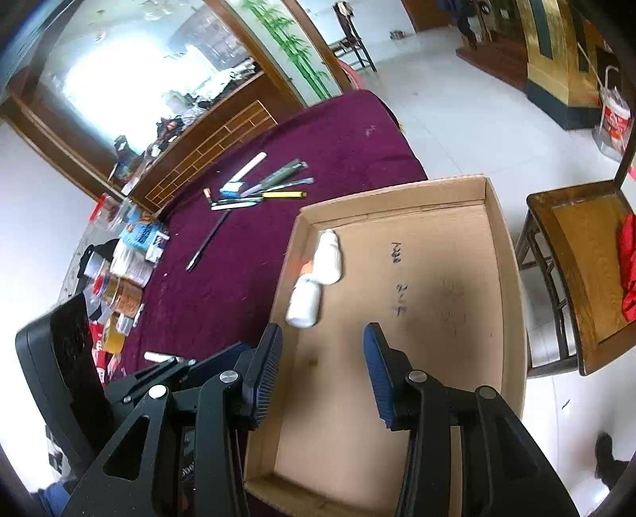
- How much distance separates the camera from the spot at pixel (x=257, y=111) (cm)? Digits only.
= 94.8
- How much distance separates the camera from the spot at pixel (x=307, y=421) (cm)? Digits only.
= 19.4
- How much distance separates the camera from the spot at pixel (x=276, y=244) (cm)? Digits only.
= 33.1
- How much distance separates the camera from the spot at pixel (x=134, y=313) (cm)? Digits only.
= 47.1
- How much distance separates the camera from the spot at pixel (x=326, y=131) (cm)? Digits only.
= 40.9
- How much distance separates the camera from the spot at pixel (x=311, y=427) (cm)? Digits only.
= 19.0
